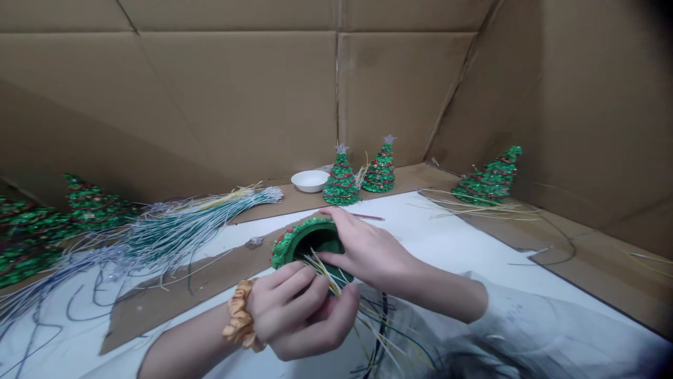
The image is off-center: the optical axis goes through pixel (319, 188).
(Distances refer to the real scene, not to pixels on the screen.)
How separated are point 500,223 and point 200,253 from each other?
0.621 metres

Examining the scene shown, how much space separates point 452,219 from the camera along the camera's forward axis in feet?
1.207

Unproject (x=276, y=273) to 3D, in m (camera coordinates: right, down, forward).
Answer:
(-0.037, 0.097, 0.143)

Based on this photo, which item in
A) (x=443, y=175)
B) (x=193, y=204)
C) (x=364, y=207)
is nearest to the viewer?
(x=364, y=207)

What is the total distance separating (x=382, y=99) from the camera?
44.1 cm

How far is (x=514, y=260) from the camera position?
0.275m

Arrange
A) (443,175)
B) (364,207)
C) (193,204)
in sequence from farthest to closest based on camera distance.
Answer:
(443,175), (193,204), (364,207)

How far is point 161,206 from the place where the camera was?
47.8 cm

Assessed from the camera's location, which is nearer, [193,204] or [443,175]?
[193,204]

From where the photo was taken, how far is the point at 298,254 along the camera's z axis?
212mm

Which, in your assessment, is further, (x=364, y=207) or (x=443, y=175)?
(x=443, y=175)

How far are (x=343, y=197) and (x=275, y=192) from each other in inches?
7.34

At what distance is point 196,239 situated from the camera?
358 millimetres

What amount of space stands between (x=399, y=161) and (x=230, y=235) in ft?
2.015

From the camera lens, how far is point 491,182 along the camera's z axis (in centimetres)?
37.1

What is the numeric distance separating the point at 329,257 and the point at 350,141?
0.434 meters

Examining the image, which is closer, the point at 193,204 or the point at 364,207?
the point at 364,207

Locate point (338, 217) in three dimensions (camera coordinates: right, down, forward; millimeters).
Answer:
(22, 42, 187)

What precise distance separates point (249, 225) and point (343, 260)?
291mm

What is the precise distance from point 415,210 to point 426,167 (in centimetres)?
30.5

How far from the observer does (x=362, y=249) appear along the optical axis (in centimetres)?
15.5

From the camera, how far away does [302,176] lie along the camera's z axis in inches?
20.13

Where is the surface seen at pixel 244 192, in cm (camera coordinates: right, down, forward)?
(-21.4, 1.3, 47.6)
